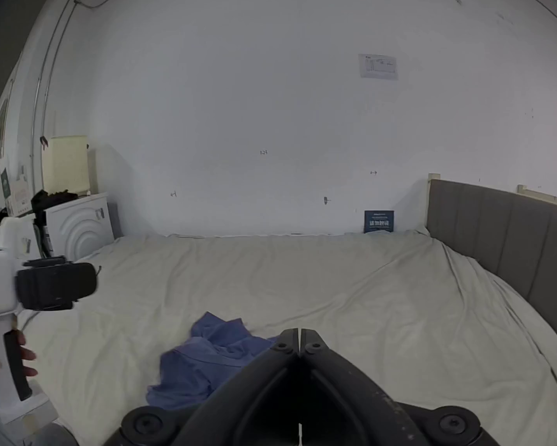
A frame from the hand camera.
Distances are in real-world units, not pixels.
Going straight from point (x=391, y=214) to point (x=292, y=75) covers 97.5 centimetres.
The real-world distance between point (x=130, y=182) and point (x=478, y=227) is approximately 204.1 centimetres.
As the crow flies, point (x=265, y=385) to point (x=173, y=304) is 61.7 centimetres.
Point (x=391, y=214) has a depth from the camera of 115.1 centimetres.
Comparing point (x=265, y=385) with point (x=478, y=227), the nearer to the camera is point (x=265, y=385).
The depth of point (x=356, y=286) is 60.0 centimetres.
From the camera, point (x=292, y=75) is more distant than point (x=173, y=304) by 50.4 centimetres.
